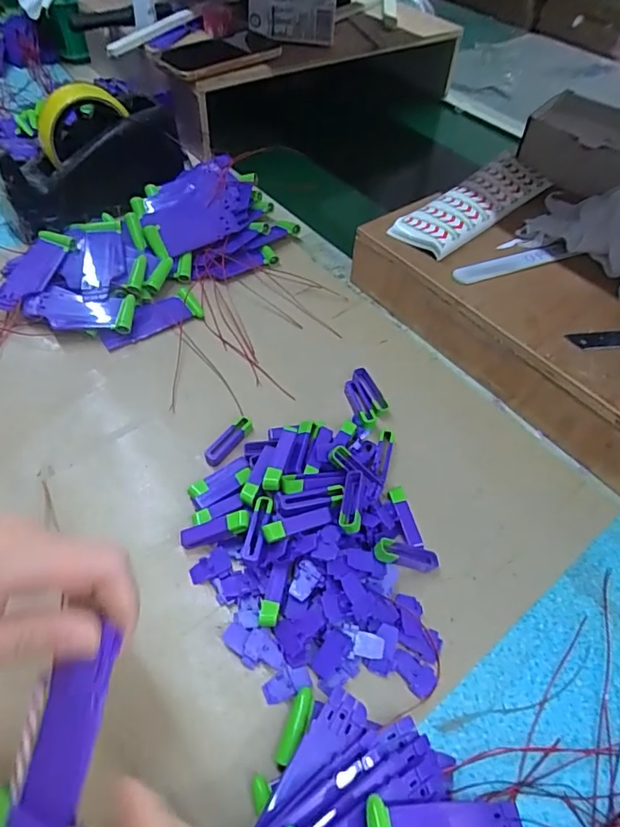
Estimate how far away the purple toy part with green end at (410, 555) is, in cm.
32.0
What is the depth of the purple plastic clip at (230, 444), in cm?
37.5
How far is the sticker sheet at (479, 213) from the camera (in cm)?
47.6
